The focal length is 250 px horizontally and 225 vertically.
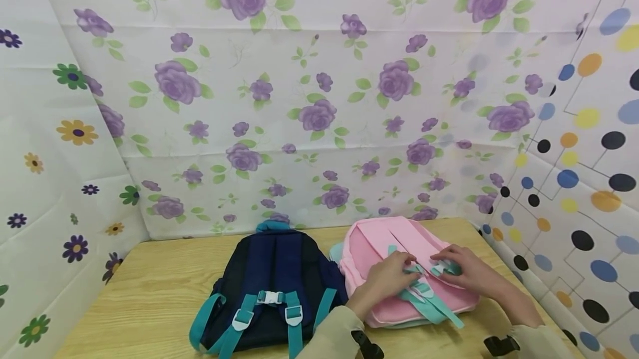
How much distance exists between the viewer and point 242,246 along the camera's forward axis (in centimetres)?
63.3

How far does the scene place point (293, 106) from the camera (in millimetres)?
551

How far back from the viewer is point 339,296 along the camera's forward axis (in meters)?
0.51

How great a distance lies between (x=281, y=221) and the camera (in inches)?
28.91

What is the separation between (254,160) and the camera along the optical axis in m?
0.62

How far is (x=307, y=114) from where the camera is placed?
0.57 m

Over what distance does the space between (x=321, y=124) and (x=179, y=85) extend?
0.31 m

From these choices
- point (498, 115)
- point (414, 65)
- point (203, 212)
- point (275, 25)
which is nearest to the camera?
point (275, 25)

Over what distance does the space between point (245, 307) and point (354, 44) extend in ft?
2.06

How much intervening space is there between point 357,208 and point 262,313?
396 mm

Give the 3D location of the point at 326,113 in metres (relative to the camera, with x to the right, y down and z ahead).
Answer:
(0.013, -0.173, 0.573)

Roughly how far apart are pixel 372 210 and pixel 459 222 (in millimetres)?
279

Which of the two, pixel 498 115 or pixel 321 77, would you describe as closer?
pixel 321 77

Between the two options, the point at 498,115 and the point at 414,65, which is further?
the point at 498,115

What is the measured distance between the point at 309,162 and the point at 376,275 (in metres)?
0.34

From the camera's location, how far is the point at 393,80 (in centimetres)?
53.5

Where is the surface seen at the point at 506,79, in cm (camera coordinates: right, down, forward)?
(42.1, -25.5, 55.7)

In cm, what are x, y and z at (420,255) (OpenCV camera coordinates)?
(24.1, 20.3, 59.5)

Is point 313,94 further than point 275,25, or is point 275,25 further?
point 313,94

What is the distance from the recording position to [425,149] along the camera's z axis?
0.65 metres

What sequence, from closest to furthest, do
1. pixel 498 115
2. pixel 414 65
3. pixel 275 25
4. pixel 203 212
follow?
1. pixel 275 25
2. pixel 414 65
3. pixel 498 115
4. pixel 203 212

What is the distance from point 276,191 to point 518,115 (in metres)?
0.62

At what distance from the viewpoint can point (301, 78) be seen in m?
0.52
